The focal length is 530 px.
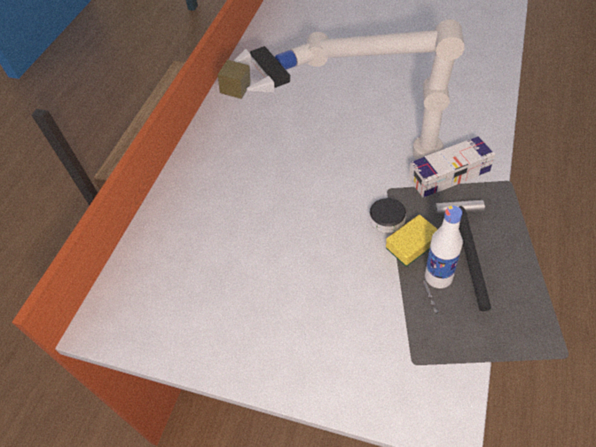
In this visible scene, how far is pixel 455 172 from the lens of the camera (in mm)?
1283

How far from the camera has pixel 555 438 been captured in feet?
5.41

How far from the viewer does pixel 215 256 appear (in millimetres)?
1263

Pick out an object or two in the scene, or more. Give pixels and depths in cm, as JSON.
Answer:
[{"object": "bottle", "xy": [444, 250], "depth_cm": 104.8}, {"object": "hammer", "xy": [470, 248], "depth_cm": 118.2}, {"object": "box", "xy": [450, 166], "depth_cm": 128.1}, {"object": "can", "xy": [387, 215], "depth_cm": 124.6}]

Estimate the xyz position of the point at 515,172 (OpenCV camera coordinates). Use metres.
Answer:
(0.938, -0.220, 2.296)

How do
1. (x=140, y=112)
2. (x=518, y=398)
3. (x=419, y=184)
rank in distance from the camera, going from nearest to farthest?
(x=419, y=184), (x=518, y=398), (x=140, y=112)

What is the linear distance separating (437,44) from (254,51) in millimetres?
443

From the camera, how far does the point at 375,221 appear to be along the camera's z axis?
1.24 meters

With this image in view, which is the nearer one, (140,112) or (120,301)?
(120,301)

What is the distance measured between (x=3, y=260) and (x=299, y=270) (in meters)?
1.62

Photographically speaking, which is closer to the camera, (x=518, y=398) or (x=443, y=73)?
(x=443, y=73)

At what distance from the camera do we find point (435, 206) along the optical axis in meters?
1.28

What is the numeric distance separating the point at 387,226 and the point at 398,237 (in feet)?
0.15

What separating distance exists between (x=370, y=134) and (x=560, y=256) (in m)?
1.05

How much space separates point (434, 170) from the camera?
1278mm

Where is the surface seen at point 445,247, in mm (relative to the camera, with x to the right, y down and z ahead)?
(289, 46, 1043)

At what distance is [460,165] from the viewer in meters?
1.28

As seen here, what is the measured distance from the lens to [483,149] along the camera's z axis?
1.30 metres
